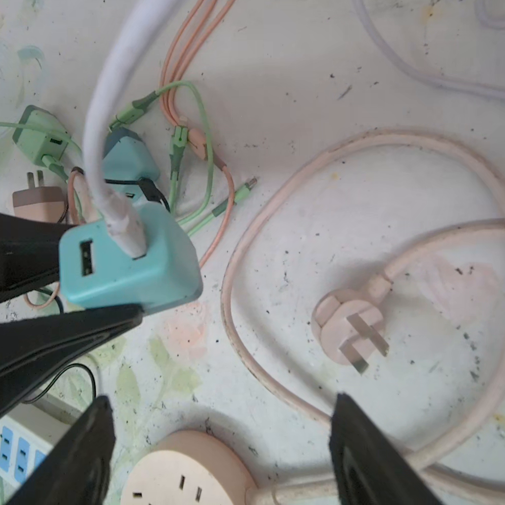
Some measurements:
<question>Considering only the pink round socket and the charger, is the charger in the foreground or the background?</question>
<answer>the foreground</answer>
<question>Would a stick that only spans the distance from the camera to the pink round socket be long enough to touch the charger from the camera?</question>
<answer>yes</answer>
